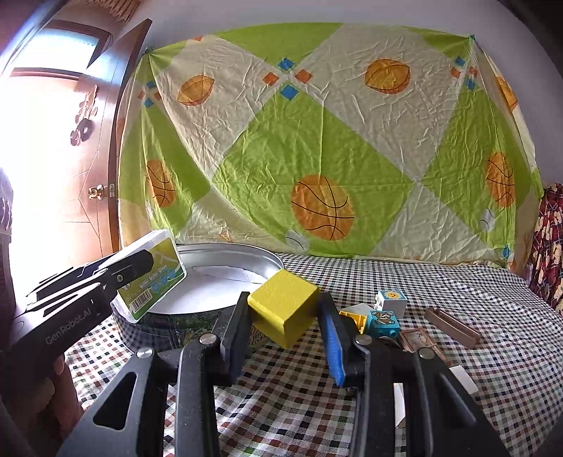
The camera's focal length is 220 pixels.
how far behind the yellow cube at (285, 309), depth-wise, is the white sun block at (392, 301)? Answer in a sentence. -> The white sun block at (392, 301) is farther by 17.0 centimeters.
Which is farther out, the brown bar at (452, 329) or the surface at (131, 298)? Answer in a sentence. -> It's the brown bar at (452, 329).
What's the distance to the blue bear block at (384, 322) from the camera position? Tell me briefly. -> Maybe 21.3 centimeters.
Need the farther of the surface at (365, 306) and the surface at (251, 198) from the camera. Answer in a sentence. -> I think the surface at (251, 198).
